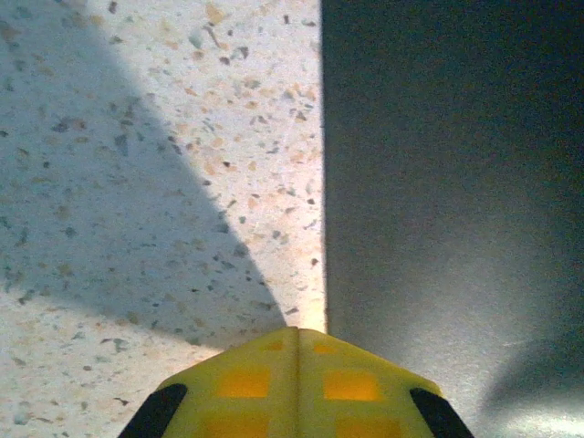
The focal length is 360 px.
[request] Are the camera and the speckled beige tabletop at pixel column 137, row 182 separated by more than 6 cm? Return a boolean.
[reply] true
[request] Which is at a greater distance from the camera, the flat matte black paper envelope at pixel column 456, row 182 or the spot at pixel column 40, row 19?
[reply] the flat matte black paper envelope at pixel column 456, row 182
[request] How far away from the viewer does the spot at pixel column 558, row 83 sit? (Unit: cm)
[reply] ~9.5 cm
